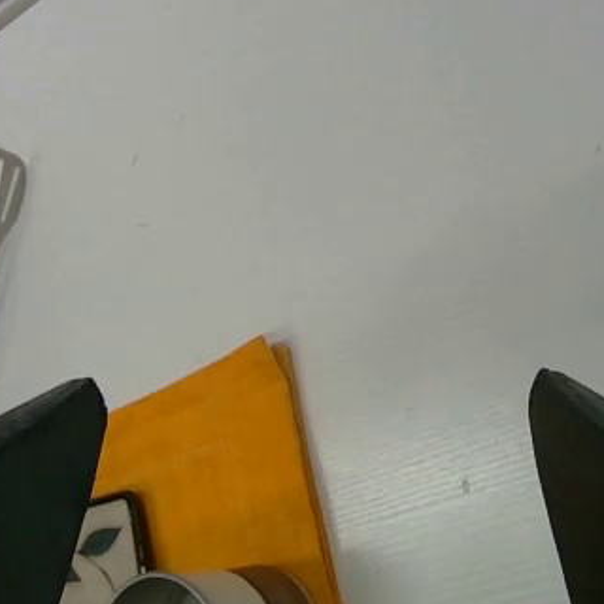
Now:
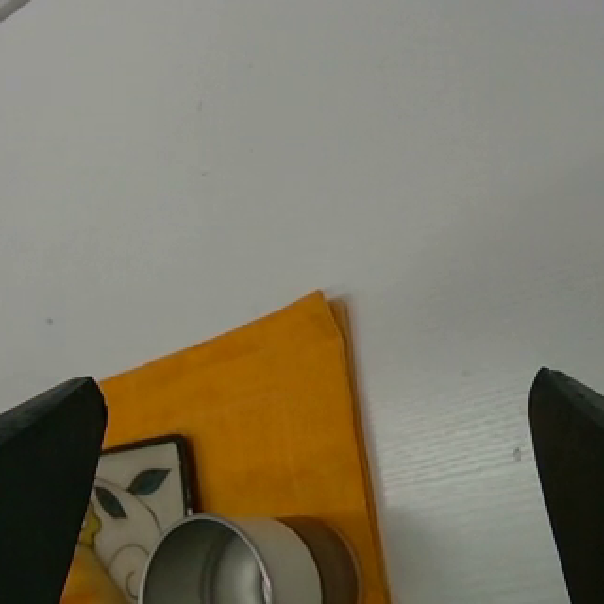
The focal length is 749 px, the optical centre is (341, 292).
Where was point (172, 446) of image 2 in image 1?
[123, 503]
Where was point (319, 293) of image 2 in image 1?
[261, 338]
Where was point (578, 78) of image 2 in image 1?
[498, 114]
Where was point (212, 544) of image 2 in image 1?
[166, 602]
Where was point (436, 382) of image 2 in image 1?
[382, 419]
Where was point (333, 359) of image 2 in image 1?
[279, 403]
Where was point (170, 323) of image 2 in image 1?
[115, 378]
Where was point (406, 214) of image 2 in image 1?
[343, 254]
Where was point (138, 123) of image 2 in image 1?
[74, 179]
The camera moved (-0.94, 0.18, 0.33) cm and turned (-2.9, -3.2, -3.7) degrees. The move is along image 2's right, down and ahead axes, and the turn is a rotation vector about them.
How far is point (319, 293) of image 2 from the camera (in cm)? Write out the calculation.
Match in image 1: (261, 338)
Lens distortion: small
With the camera's turn undone = (261, 338) rotated by (2.9, 3.2, 3.7) degrees = (302, 296)
Disparity in x = 302 - 319 = -17 px
Pixels from centre = 302 - 341 = -39 px
Depth = (focal length * move right - pixels from centre * move ahead) / disparity = (749 * (-0.94) - (-39) * 0.33) / (-17) = (-704.06 - (-12.87)) / (-17) = -691.19 / (-17) = 40.7 cm
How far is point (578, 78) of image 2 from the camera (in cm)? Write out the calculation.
Match in image 1: (498, 114)
Lens distortion: small
With the camera's turn undone = (498, 114) rotated by (2.9, 3.2, 3.7) degrees = (557, 83)
Disparity in x = 557 - 578 = -21 px
Pixels from centre = 557 - 341 = 216 px
Depth = (focal length * move right - pixels from centre * move ahead) / disparity = (749 * (-0.94) - 216 * 0.33) / (-21) = (-704.06 - 71.28) / (-21) = -775.34 / (-21) = 36.9 cm
